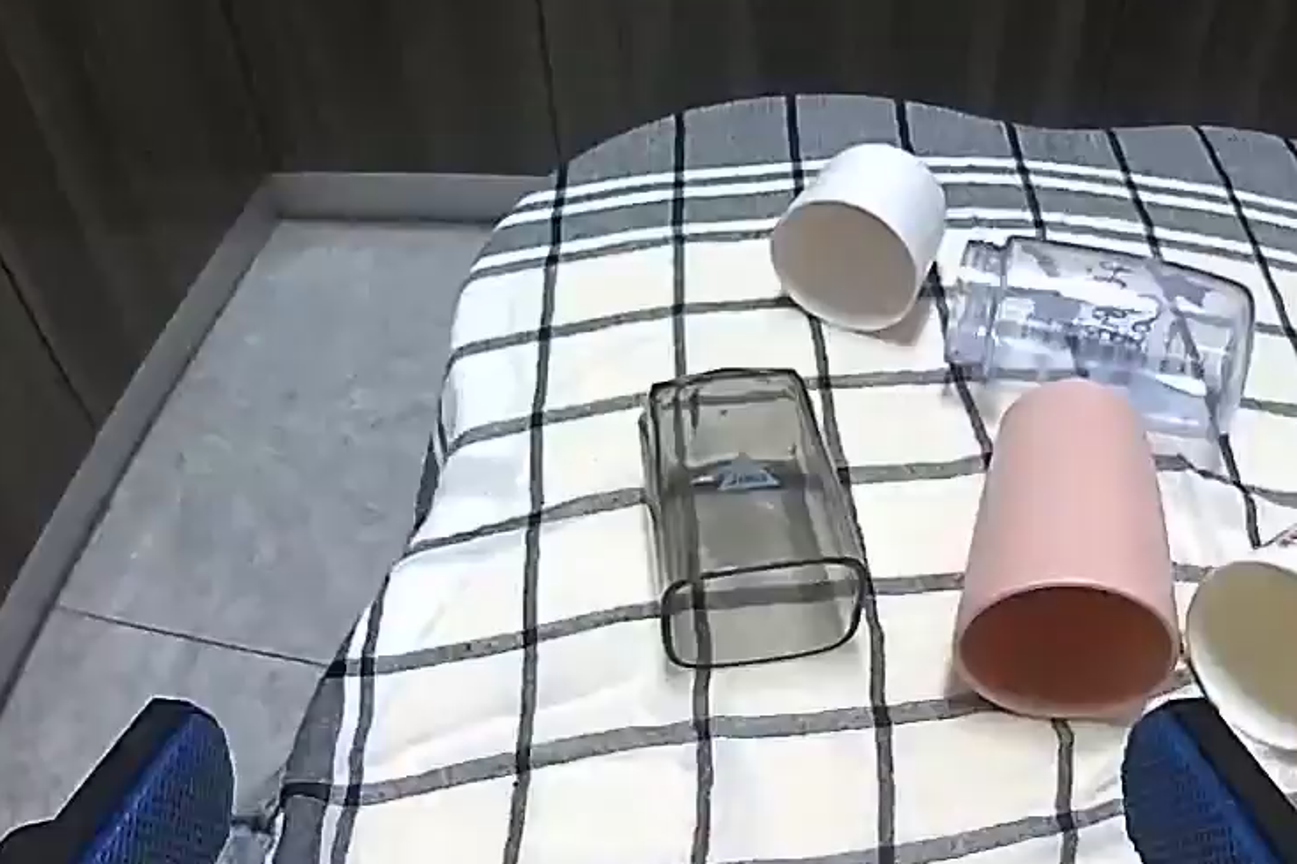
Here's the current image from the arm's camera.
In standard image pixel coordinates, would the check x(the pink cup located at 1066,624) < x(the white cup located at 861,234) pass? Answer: no
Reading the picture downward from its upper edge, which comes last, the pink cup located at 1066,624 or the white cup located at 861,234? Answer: the pink cup
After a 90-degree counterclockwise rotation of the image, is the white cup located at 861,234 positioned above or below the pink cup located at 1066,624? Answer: below
